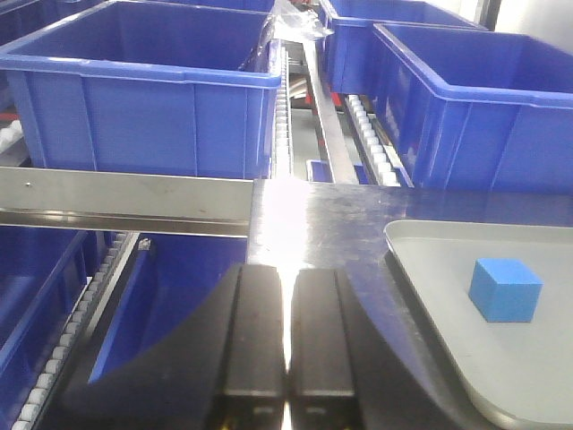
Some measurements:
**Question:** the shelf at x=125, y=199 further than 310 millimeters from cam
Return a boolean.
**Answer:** true

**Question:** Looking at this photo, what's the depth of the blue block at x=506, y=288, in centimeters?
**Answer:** 33.3 centimeters

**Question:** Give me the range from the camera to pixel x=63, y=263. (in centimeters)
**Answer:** 107.3 centimeters

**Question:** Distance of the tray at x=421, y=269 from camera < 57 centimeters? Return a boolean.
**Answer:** true

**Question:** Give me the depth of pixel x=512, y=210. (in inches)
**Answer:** 22.1 inches

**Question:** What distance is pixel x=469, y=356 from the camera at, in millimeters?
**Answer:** 312 millimeters

